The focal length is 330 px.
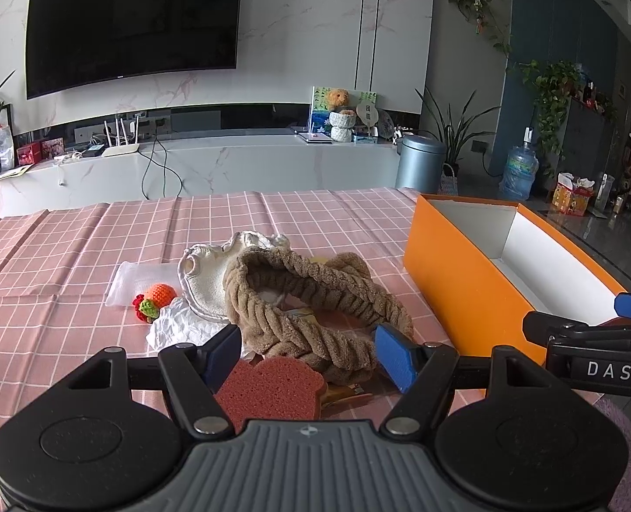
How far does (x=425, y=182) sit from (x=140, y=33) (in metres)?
1.669

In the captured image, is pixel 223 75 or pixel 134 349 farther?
pixel 223 75

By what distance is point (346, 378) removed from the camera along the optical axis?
0.865ft

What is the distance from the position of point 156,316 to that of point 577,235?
8.231 ft

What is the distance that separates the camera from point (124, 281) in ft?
1.230

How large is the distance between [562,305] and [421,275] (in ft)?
0.773

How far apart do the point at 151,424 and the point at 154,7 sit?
1.788m

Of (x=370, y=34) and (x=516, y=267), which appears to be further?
(x=370, y=34)

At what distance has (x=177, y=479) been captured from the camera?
0.045 m

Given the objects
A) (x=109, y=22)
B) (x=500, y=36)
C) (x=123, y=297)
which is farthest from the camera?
(x=500, y=36)

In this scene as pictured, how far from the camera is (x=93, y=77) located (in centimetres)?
118.3

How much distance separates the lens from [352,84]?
1713 millimetres

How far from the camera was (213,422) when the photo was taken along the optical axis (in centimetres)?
6.1

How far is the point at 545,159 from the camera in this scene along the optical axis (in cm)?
218.1

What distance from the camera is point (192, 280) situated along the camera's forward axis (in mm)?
365

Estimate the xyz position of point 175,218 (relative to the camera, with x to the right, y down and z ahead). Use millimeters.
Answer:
(-266, -72, 578)

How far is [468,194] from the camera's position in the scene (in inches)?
81.69

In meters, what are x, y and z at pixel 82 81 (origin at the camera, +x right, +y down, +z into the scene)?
(-1.185, -0.891, 1.171)

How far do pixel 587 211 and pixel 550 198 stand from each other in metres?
0.502

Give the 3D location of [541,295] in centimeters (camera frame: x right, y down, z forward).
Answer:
(36.4, 6.4, 43.2)

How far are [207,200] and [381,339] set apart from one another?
608mm

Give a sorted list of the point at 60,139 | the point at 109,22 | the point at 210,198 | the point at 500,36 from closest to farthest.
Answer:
the point at 210,198 < the point at 109,22 < the point at 60,139 < the point at 500,36

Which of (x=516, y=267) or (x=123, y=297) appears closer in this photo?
(x=123, y=297)
